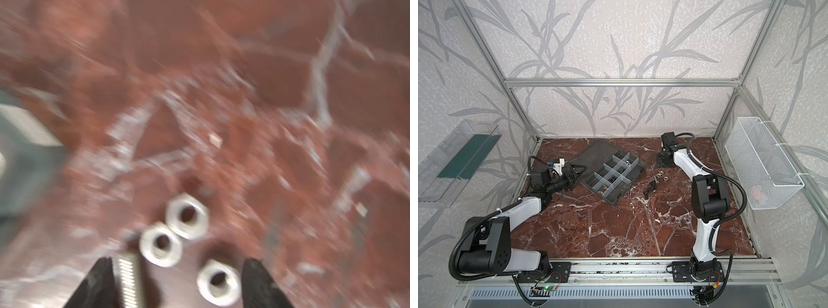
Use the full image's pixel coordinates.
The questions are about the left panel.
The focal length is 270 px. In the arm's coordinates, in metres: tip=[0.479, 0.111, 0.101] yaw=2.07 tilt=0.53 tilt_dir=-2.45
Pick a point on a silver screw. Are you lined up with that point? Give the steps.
Silver screw: at (133, 294)
Going straight down, the gripper lands at: (185, 207)
Error right in the image ≈ -0.034 m
Error up in the image ≈ -0.051 m
Image right, in the arm's axes = (cos(yaw), sin(yaw)) = (cos(2.07), sin(2.07)) = (-0.479, 0.878)
Image up, in the arm's axes = (-sin(yaw), cos(yaw)) = (-0.878, -0.479)
Move = error right × image right + error up × image up = -0.034 × (-0.479, 0.878) + (-0.051) × (-0.878, -0.479) = (0.061, -0.005) m
Goal = tip + move = (0.479, 0.111) + (0.061, -0.005) = (0.540, 0.106) m
Distance to move = √(0.061² + (-0.005)²) = 0.061 m
Lined up (within 0.02 m)? 0.061 ≥ 0.02, so no
